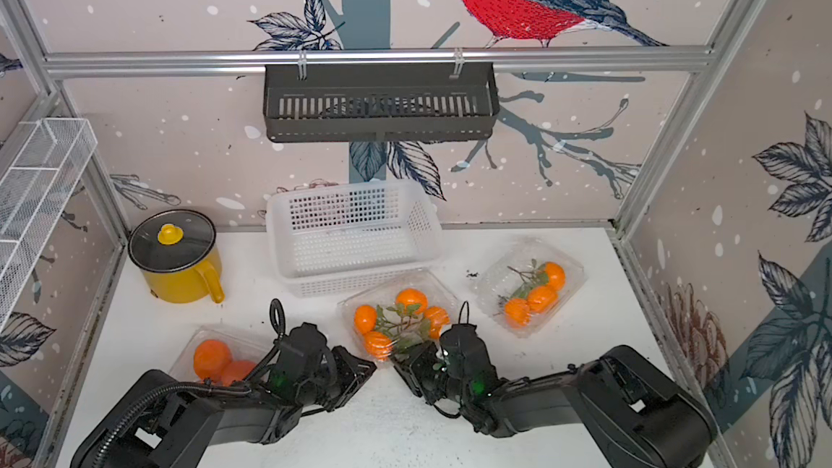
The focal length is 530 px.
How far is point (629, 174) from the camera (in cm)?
117.4
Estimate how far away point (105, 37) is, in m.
0.93
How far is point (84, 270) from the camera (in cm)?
117.4
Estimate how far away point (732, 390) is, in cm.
92.1
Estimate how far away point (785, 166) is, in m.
0.78
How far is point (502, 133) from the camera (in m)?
1.09
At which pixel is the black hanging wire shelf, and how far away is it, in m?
(301, 105), 0.956 m
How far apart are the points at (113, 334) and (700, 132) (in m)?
1.25
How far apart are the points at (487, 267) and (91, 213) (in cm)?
87.8
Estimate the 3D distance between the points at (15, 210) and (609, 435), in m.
0.88
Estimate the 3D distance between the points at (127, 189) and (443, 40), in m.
0.75
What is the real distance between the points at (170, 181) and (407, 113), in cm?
54.1
